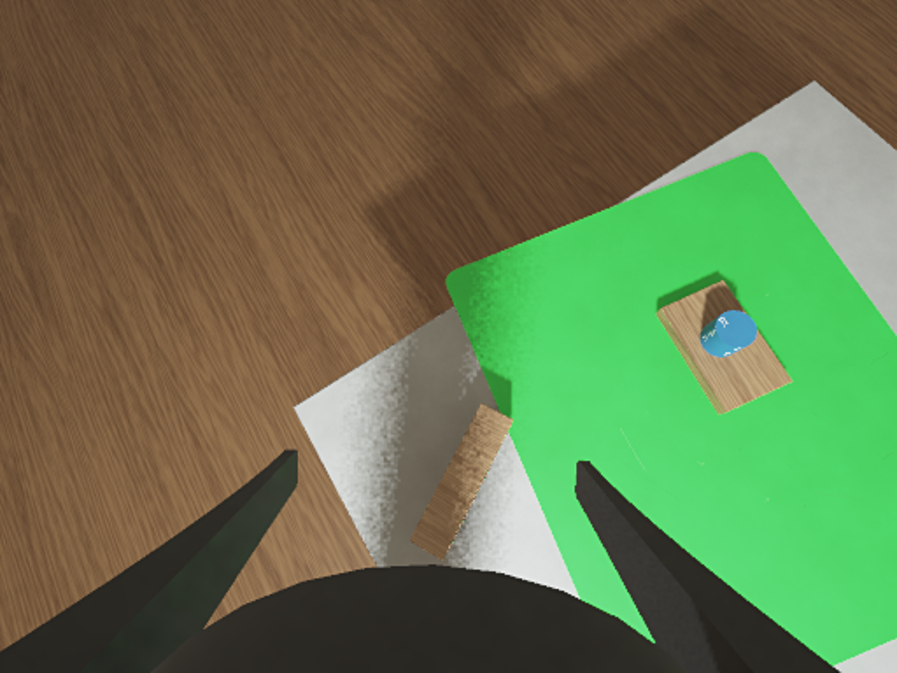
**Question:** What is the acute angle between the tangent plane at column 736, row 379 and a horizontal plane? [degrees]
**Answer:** 0 degrees

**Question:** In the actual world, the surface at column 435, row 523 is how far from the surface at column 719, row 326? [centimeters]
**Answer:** 32.5 centimeters

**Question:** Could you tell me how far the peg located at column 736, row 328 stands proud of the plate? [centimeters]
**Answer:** 3.7 centimeters

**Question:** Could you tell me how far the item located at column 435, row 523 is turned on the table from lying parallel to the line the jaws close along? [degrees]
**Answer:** 64 degrees

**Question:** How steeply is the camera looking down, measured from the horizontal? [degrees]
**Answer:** 73 degrees

